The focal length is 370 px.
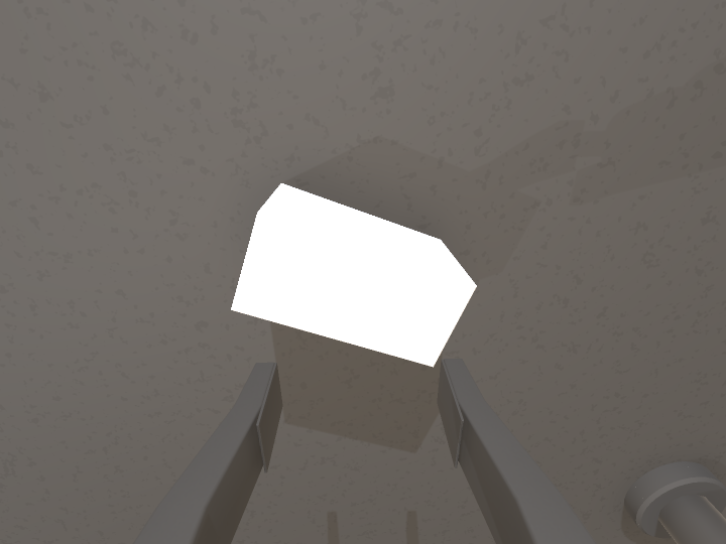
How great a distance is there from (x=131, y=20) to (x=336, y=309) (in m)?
0.191

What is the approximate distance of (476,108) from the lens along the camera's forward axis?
0.749ft

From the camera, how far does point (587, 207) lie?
0.258 metres

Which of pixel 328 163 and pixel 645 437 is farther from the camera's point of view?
pixel 645 437

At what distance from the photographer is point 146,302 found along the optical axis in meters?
0.268

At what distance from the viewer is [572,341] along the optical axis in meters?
0.302

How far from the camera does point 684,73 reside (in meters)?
0.227

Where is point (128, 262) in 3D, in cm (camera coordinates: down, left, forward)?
(-0.7, 16.1, 25.5)

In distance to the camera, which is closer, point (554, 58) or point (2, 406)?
point (554, 58)

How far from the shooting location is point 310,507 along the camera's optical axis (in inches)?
14.34

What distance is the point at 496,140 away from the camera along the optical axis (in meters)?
0.236

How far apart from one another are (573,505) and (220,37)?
0.509 metres

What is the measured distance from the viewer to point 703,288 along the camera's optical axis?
0.950 ft

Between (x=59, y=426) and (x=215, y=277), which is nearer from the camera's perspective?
(x=215, y=277)

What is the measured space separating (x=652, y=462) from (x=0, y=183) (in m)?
0.581

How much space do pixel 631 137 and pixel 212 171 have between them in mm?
270

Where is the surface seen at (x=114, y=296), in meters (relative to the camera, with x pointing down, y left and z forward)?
(0.018, 0.177, 0.264)
